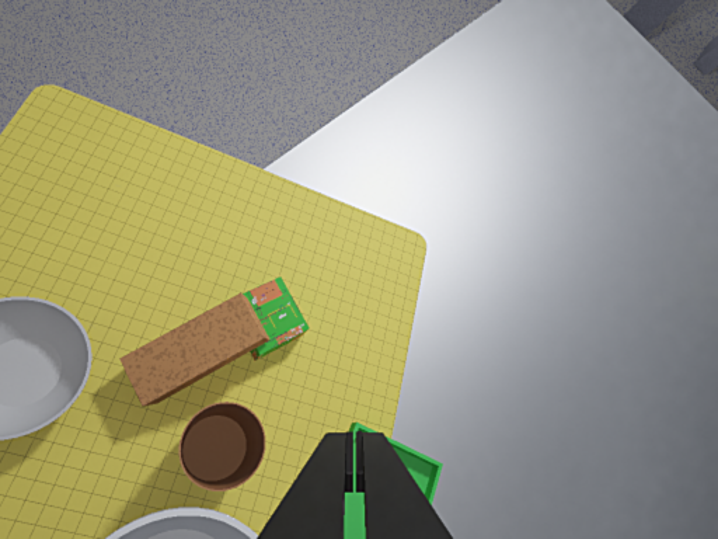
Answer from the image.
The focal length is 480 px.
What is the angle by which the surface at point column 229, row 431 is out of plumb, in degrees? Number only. 90
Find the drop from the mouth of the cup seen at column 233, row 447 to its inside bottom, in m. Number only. 0.080
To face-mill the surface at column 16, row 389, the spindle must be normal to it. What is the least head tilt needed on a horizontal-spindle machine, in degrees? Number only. 90
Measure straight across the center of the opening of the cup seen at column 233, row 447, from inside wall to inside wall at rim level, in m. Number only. 0.057
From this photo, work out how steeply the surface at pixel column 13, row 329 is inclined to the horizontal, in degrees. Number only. 39
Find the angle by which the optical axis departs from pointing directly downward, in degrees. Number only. 29
